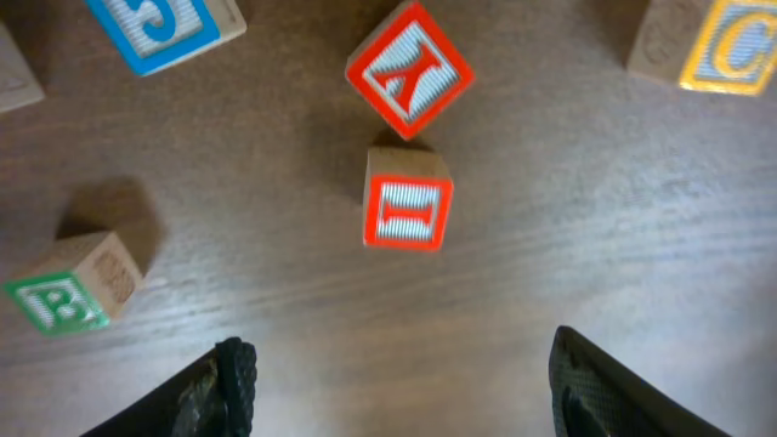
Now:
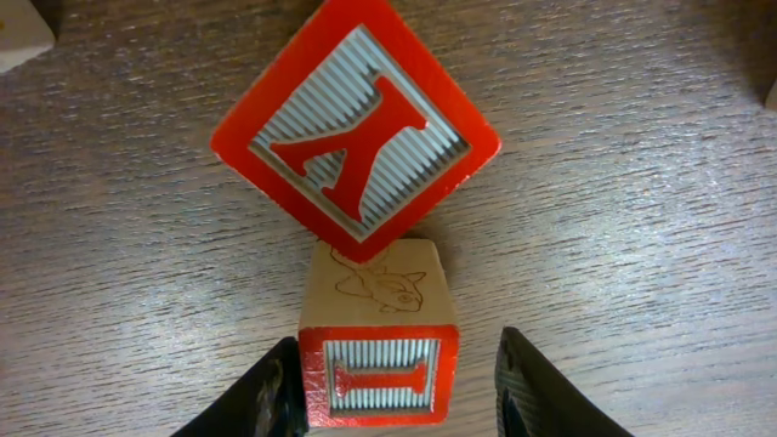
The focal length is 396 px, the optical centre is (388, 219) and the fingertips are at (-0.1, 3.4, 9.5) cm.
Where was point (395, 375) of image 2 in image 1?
[415, 213]
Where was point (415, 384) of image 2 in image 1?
[425, 220]
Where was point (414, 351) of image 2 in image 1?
[428, 197]
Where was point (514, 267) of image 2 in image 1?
[490, 171]
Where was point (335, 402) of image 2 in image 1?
[380, 229]
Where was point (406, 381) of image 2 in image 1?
[420, 218]
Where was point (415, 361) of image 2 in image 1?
[427, 204]
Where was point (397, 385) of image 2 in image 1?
[416, 220]
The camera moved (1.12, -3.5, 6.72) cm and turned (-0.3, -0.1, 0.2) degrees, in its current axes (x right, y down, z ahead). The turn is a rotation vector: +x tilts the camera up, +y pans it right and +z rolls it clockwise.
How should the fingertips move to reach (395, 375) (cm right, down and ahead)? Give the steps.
In image 1: (415, 213)
Lens distortion: small
With the camera's turn undone = (415, 213) rotated by (0.3, 0.1, -0.2) degrees = (416, 211)
Parallax in y = 211 − 375 = -164 px
Pixels from centre = 211 − 219 = -8 px
Depth = (focal length × move down − pixels from centre × move ahead) / parallax = (396 × (-3.5) − (-8) × 6.72) / (-164) = (-1386 − (-53.76)) / (-164) = -1332.24 / (-164) = 8.1 cm
Right of the camera = (x − centre x) × depth / focal length = (395 − 388) × 8.1 / 396 = 0.1 cm
Down from the camera = (y − centre y) × depth / focal length = (375 − 219) × 8.1 / 396 = 3.2 cm
From the fingertips = (right, down, depth) − fingertips = (0.1, 3.2, 8.1) − (-0.1, 3.4, 9.5) = (0.2, -0.2, -1.4) cm
Between the fingers? yes
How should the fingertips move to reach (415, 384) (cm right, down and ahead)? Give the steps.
In image 1: (425, 220)
Lens distortion: small
With the camera's turn undone = (425, 220) rotated by (0.3, 0.1, -0.2) degrees = (426, 218)
Parallax in y = 218 − 384 = -166 px
Pixels from centre = 218 − 219 = -1 px
Depth = (focal length × move down − pixels from centre × move ahead) / parallax = (396 × (-3.5) − (-1) × 6.72) / (-166) = (-1386 − (-6.72)) / (-166) = -1379.28 / (-166) = 8.3 cm
Right of the camera = (x − centre x) × depth / focal length = (415 − 388) × 8.3 / 396 = 0.6 cm
Down from the camera = (y − centre y) × depth / focal length = (384 − 219) × 8.3 / 396 = 3.5 cm
From the fingertips = (right, down, depth) − fingertips = (0.6, 3.5, 8.3) − (-0.1, 3.4, 9.5) = (0.7, 0.1, -1.2) cm
Between the fingers? yes
